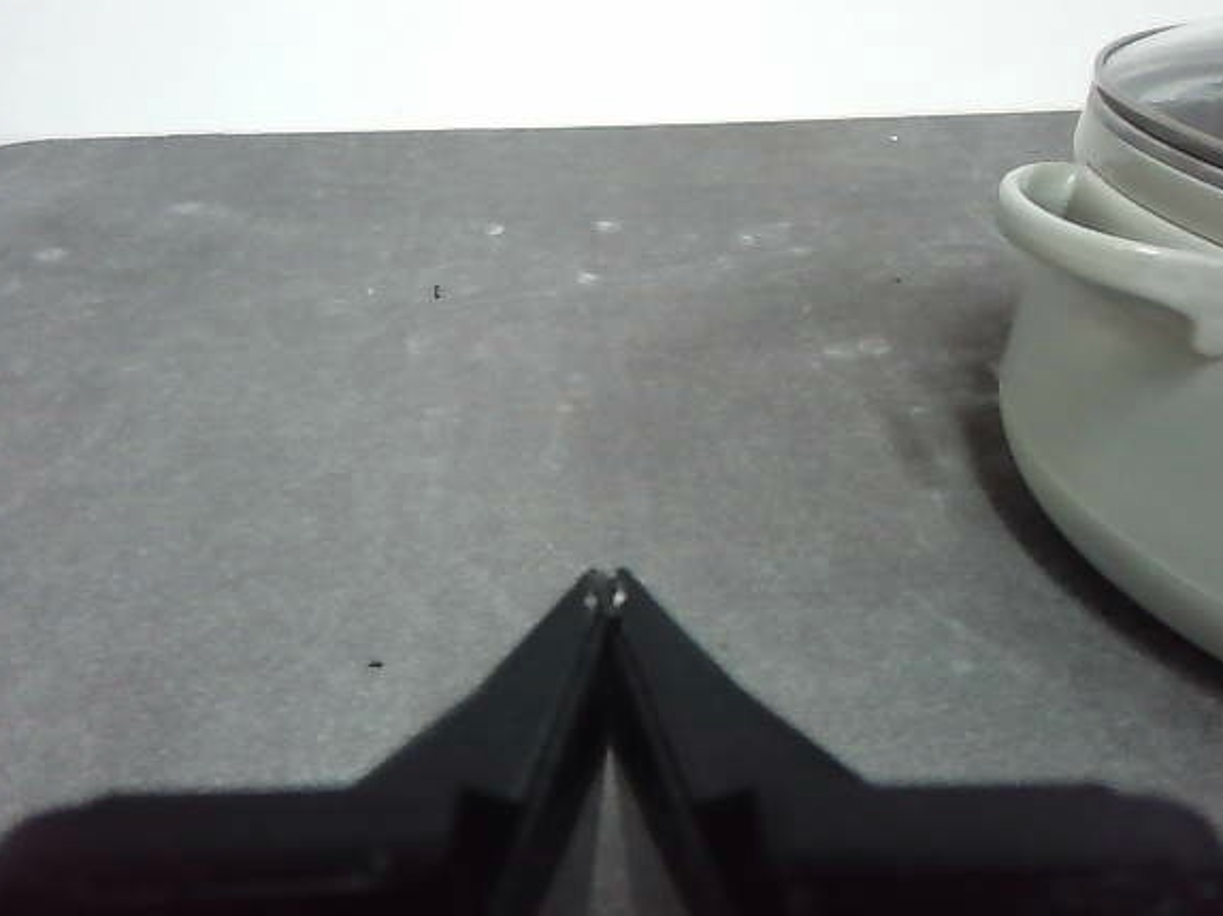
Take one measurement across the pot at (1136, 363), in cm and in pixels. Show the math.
Physical size ~ 17.9 cm
Edges: (1135, 37), (1135, 599)
Size in pixels = 599 - 37 = 562 px
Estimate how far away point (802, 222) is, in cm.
55.8
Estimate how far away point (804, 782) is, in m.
0.08
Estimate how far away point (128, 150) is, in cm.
66.2
